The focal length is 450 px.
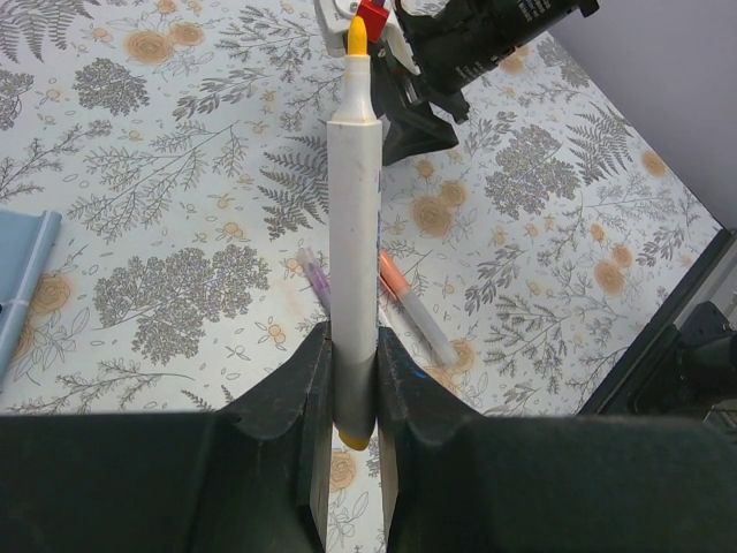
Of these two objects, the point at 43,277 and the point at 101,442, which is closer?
the point at 101,442

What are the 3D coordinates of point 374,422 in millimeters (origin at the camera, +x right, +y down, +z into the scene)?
(4, 41, 130)

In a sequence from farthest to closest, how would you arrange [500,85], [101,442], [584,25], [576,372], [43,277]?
[584,25], [500,85], [576,372], [43,277], [101,442]

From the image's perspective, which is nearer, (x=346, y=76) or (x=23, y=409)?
(x=346, y=76)

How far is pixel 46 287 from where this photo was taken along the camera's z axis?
32.5 cm

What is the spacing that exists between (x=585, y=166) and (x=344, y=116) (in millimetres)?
547

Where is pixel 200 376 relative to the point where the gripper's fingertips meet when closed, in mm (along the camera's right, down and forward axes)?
(-117, 53, 186)

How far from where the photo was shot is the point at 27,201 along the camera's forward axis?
1.119 ft

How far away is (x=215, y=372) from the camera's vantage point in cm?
34.0

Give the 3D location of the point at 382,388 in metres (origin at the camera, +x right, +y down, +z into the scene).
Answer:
(0.005, 0.024, 0.099)

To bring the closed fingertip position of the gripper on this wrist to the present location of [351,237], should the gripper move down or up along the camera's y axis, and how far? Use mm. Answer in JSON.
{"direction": "up", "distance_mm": 28}

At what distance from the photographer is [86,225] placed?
0.348 meters

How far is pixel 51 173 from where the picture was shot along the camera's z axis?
13.92 inches

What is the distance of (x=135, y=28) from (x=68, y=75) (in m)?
0.083

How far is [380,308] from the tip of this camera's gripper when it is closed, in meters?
0.242

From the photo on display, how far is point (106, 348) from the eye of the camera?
0.322 metres

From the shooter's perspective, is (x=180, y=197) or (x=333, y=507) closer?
(x=333, y=507)

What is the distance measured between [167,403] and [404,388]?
283 millimetres

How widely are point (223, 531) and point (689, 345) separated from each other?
22.89 inches

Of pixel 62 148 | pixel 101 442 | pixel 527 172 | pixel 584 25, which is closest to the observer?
pixel 101 442

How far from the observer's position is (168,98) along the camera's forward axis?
1.342 ft

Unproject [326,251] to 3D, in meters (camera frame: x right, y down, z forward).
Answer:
(-0.029, -0.026, 0.404)

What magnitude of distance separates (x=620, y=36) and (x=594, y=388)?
48.9 centimetres

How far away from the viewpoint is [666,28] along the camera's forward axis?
22.48 inches

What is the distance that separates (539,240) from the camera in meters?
0.487

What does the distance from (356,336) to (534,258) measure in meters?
0.406

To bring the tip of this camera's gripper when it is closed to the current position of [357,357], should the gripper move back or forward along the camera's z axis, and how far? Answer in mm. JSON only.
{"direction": "back", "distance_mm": 30}
